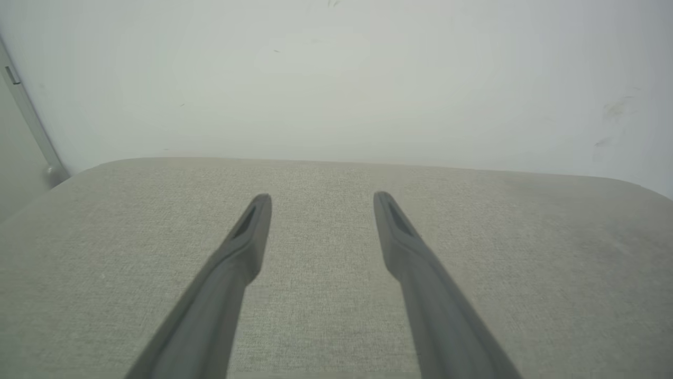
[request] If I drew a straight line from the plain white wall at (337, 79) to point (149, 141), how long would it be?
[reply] Around 47.3 centimetres
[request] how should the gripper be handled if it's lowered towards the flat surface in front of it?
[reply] lower it slowly and stop at light contact so the fingertips don't jam into the surface.
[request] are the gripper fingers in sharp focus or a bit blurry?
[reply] a bit blurry
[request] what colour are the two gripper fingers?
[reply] grey
